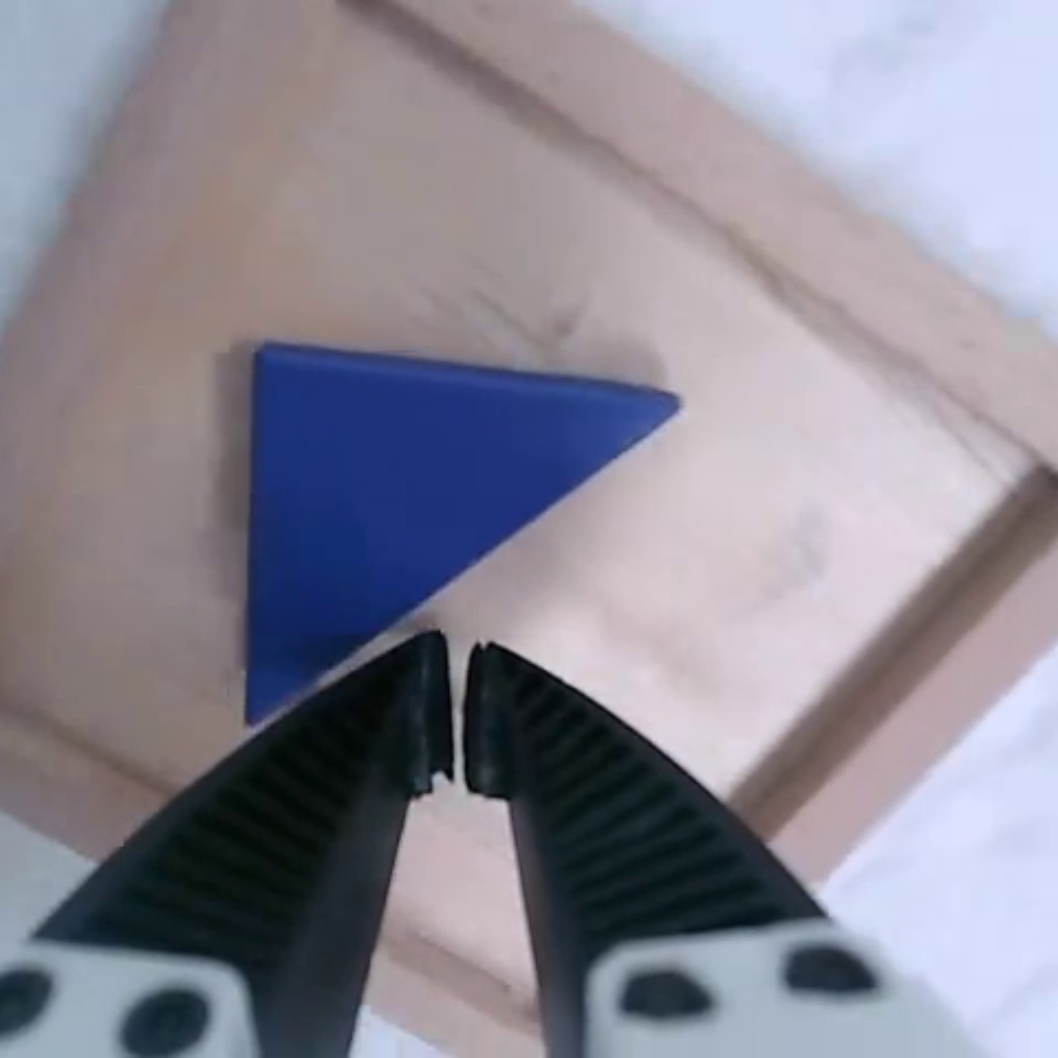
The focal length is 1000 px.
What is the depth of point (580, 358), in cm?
13.2
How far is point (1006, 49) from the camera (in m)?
0.12
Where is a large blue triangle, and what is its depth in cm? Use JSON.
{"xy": [400, 497], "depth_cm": 12.8}
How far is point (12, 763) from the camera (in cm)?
14.9
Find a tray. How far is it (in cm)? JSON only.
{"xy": [918, 375], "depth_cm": 12.9}
